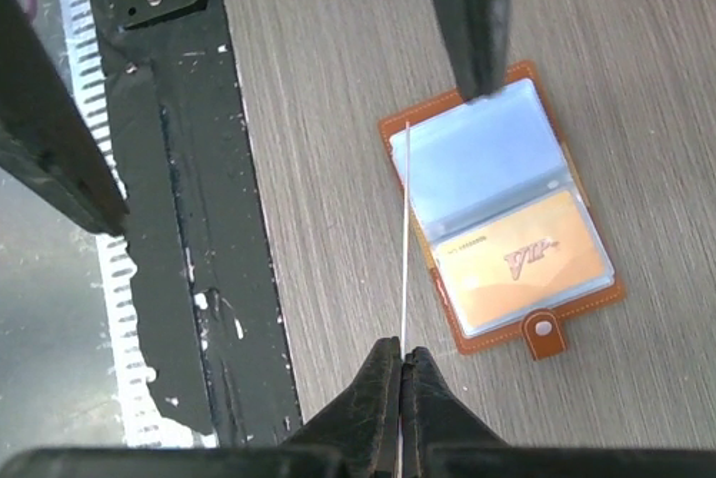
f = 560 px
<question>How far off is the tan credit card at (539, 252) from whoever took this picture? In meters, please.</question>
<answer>0.330 meters</answer>
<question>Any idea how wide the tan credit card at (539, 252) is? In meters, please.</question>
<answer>0.054 meters</answer>
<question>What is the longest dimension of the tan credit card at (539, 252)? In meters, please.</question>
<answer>0.090 meters</answer>
